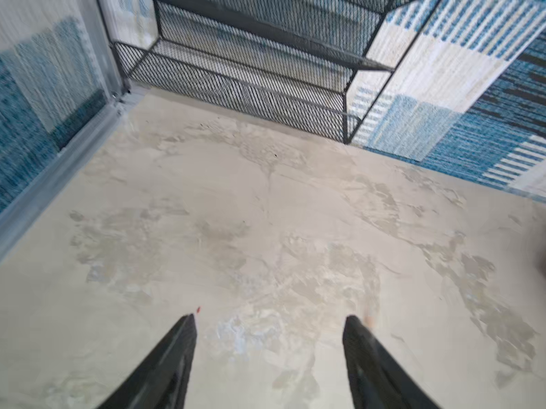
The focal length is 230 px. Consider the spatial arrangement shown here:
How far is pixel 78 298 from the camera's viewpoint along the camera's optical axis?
0.757ft

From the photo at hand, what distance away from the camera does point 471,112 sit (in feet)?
1.354

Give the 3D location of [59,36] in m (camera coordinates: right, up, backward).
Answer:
(-0.303, 0.223, -0.315)

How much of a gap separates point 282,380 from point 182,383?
18.5cm

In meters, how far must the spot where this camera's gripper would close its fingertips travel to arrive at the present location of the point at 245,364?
0.171

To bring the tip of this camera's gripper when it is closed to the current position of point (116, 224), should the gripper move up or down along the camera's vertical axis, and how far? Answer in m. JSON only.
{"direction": "up", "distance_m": 0.026}

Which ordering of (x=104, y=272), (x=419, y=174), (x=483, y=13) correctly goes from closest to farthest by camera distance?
(x=104, y=272), (x=483, y=13), (x=419, y=174)

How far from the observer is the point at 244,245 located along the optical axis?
29.9cm

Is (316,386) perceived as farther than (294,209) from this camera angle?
No

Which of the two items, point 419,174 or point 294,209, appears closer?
point 294,209

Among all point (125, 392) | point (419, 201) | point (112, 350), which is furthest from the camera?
point (419, 201)

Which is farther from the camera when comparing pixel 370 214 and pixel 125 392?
pixel 370 214

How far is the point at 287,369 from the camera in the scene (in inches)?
9.33

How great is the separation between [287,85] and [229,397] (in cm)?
39.6

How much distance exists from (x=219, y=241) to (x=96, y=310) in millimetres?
137

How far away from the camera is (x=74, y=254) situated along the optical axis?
0.823 feet

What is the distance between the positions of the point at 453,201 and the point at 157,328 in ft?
1.690

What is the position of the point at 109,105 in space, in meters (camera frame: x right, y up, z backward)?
(-0.303, 0.173, -0.417)

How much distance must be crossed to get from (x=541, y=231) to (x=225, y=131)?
24.51 inches

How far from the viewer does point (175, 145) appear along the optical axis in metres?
0.365

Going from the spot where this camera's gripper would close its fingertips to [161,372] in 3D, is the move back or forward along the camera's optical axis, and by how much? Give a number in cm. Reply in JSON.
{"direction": "back", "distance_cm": 2.7}

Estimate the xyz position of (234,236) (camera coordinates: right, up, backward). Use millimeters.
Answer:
(-51, -39, -302)

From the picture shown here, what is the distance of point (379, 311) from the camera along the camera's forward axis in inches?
11.44

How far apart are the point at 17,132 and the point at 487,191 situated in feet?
2.622

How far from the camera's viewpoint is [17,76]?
27.6 cm

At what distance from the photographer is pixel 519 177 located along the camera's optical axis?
0.498 metres

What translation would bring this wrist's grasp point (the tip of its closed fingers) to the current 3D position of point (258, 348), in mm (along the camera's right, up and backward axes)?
(-13, -91, -146)
